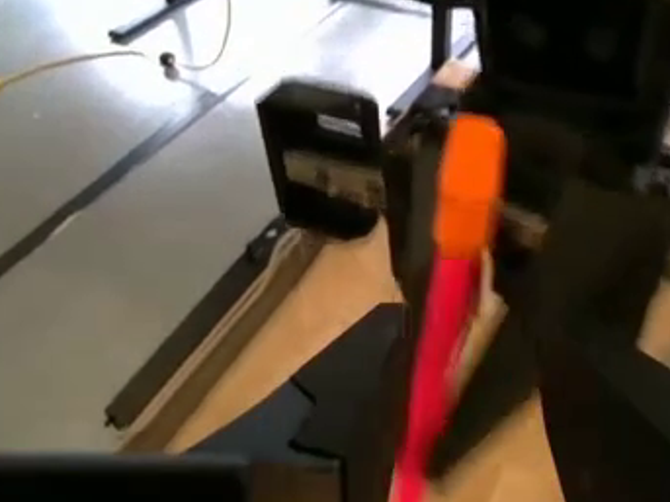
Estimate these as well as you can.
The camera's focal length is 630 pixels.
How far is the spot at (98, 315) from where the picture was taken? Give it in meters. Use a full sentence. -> Seen from the camera, the spot at (98, 315) lies at a depth of 1.803 meters.
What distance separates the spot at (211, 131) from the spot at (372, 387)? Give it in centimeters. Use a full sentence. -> The actual distance between the spot at (211, 131) and the spot at (372, 387) is close to 238.4 centimeters.
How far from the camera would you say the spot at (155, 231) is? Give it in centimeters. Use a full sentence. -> The distance between the lens and the spot at (155, 231) is 202.0 centimeters.
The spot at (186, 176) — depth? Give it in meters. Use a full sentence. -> The distance between the lens and the spot at (186, 176) is 2.197 meters.
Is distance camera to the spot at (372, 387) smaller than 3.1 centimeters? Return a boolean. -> False
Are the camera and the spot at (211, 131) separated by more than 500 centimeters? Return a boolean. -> False
